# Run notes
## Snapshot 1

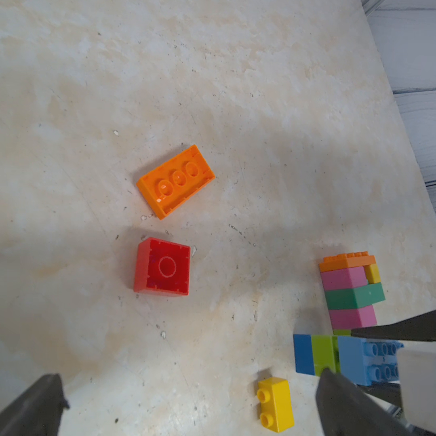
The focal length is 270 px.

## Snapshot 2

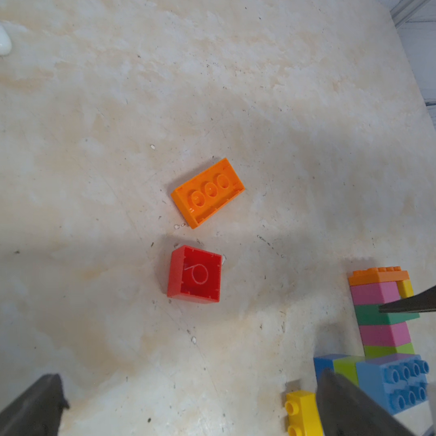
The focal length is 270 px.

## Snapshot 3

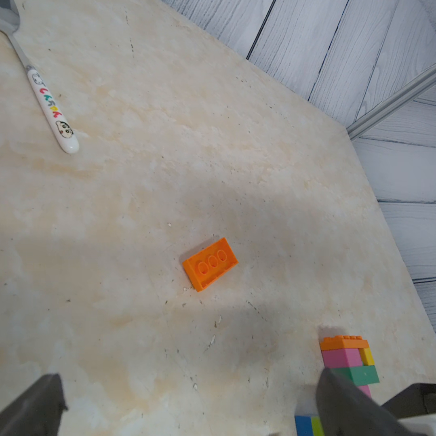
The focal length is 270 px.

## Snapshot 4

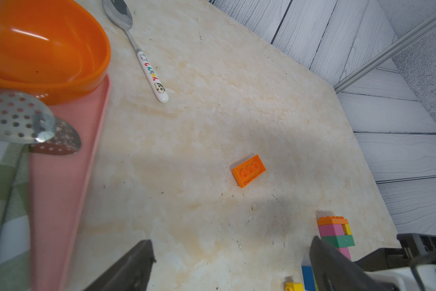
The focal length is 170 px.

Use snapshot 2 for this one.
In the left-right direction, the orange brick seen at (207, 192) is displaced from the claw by 1.9 cm to the right.
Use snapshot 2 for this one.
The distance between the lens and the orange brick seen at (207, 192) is 21.8 cm.
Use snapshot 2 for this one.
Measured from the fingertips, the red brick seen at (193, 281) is 8.8 cm away.
